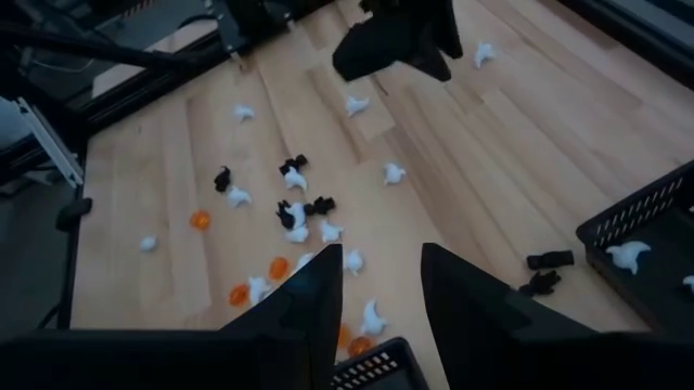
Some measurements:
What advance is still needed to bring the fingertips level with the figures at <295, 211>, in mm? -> 269 mm.
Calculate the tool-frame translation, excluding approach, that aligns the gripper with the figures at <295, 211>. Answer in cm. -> Left 7.1 cm, down 9.9 cm.
